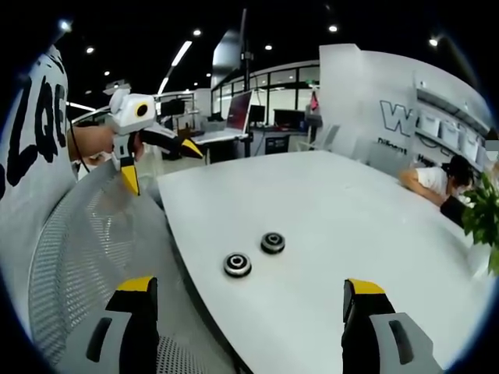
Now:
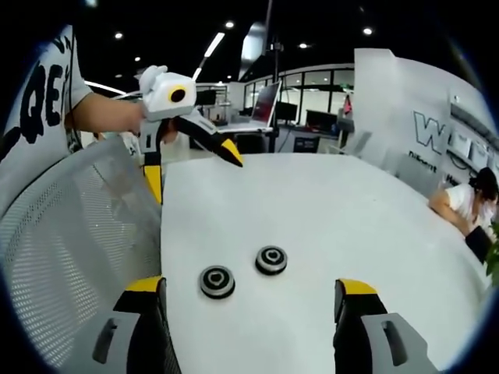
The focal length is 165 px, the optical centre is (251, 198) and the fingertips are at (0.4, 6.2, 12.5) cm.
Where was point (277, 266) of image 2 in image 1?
[279, 246]
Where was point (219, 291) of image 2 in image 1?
[240, 270]
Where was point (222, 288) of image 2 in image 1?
[242, 268]
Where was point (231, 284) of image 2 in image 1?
[249, 264]
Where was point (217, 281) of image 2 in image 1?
[238, 263]
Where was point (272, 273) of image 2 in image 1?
[275, 252]
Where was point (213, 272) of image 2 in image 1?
[233, 257]
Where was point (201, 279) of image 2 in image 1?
[225, 263]
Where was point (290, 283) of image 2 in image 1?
[291, 259]
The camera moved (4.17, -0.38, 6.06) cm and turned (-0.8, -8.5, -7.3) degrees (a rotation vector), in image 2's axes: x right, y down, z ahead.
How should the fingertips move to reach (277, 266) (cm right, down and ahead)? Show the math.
Match in image 1: (279, 246)
Lens distortion: small
Without the rotation = (279, 246) rotated by (0.8, 8.5, 7.3) degrees = (298, 250)
Shift in x = 298 - 277 = 21 px
Pixels from centre = 298 - 251 = 47 px
Depth = (focal length * move right - pixels from centre * move ahead) / shift = (165 * 4.17 - 47 * 6.06) / 21 = (688.05 - 284.82) / 21 = 403.23 / 21 = 19.2 cm
Right of the camera ~ 3.3 cm
Down from the camera ~ 8.5 cm
From the fingertips = (right, down, depth) - fingertips = (3.3, 8.5, 19.2) - (0.4, 6.2, 12.5) = (2.9, 2.3, 6.7) cm
Would closing now pinch that exact spot? no
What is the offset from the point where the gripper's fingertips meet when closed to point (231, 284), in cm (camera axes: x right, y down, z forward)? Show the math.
Match in image 1: (249, 264)
Lens distortion: small
Without the rotation = (249, 264) rotated by (0.8, 8.5, 7.3) degrees = (265, 262)
Shift in x = 265 - 231 = 34 px
Pixels from centre = 265 - 251 = 14 px
Depth = (focal length * move right - pixels from centre * move ahead) / shift = (165 * 4.17 - 14 * 6.06) / 34 = (688.05 - 84.84) / 34 = 603.21 / 34 = 17.7 cm
Right of the camera ~ -2.3 cm
Down from the camera ~ 10.3 cm
From the fingertips = (right, down, depth) - fingertips = (-2.3, 10.3, 17.7) - (0.4, 6.2, 12.5) = (-2.7, 4.1, 5.2) cm
Would closing now pinch that exact spot? no
